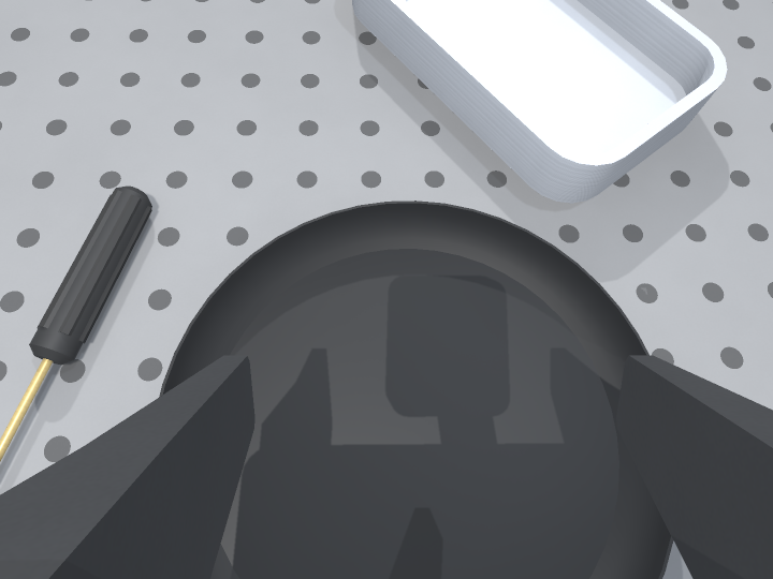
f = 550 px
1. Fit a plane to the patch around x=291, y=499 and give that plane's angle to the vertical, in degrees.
roughly 90 degrees
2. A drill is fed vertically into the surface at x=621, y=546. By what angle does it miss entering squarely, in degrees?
roughly 37 degrees
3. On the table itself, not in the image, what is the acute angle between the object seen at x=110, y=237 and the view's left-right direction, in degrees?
roughly 75 degrees
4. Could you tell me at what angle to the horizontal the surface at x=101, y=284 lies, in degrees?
roughly 68 degrees
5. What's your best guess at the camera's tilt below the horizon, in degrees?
roughly 67 degrees
